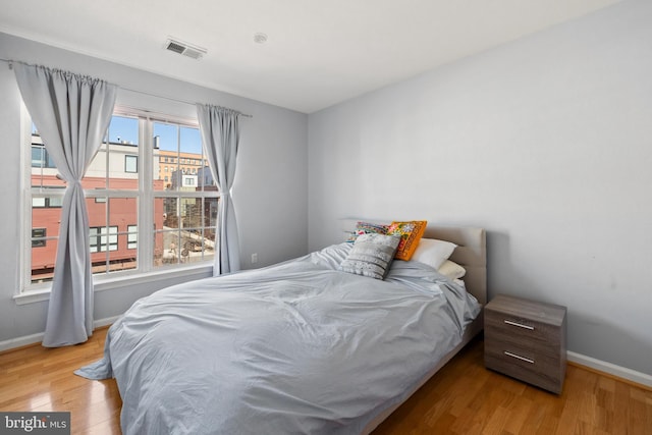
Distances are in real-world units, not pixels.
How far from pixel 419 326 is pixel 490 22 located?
7.27 ft

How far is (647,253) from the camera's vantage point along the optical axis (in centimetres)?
181

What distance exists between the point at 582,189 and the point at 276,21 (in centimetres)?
252

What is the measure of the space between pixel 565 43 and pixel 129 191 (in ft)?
13.0

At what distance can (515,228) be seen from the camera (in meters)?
2.32

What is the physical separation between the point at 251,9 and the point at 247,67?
88 cm

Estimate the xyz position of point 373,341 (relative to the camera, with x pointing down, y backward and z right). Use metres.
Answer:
(0.61, -1.39, 0.23)

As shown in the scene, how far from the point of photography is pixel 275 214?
3.88m

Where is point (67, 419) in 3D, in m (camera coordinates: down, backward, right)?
(1.11, -1.56, -1.42)

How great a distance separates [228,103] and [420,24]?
7.44ft

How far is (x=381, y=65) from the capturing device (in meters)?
2.73

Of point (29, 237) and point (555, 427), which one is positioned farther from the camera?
point (29, 237)

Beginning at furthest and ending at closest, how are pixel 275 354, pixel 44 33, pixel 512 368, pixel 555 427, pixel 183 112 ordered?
pixel 183 112 > pixel 44 33 > pixel 512 368 > pixel 555 427 > pixel 275 354

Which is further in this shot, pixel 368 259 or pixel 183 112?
pixel 183 112

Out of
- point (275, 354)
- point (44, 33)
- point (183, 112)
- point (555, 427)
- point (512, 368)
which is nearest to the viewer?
point (275, 354)

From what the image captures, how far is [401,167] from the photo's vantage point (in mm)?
3066

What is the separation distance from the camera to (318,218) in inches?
161

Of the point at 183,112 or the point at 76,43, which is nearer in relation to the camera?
the point at 76,43

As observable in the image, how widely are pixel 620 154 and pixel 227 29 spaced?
2.91 metres

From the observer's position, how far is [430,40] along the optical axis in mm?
2303

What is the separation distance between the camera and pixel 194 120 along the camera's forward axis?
3.20 metres

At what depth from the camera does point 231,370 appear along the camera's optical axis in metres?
1.10

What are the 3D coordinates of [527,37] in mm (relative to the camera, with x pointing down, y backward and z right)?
(-1426, -2236, 1591)
